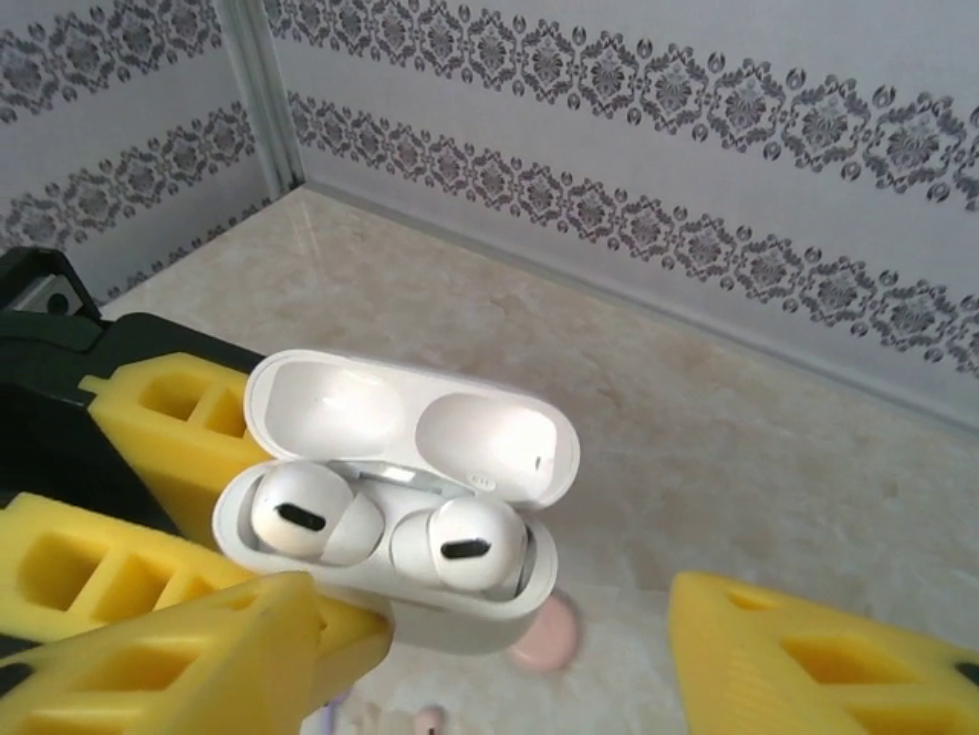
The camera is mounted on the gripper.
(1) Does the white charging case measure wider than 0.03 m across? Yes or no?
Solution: yes
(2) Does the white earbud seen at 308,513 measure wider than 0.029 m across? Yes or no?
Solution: no
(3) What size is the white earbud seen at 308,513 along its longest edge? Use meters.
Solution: about 0.021 m
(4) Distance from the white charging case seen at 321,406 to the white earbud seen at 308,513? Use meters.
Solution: about 0.023 m
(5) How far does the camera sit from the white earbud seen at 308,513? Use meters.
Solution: about 0.095 m
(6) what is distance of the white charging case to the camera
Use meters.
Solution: about 0.111 m
